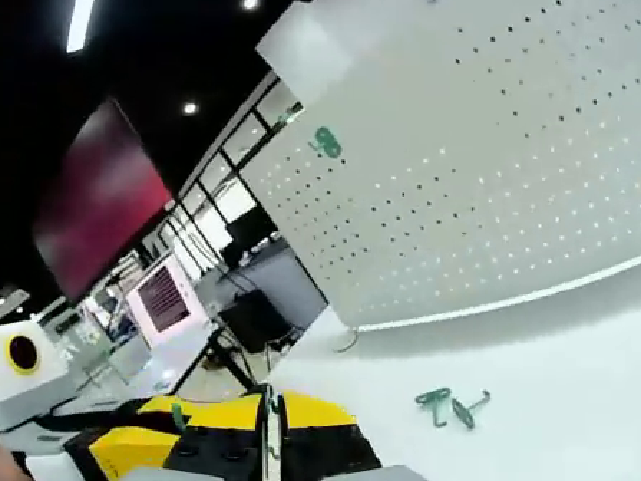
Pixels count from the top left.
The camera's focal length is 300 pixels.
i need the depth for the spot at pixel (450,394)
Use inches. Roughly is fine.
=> 12 in
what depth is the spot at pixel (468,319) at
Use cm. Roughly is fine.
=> 40 cm
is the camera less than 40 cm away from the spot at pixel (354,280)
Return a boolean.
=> false
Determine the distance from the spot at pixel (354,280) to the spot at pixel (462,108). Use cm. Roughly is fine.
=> 32 cm
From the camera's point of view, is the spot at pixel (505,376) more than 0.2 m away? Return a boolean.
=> true
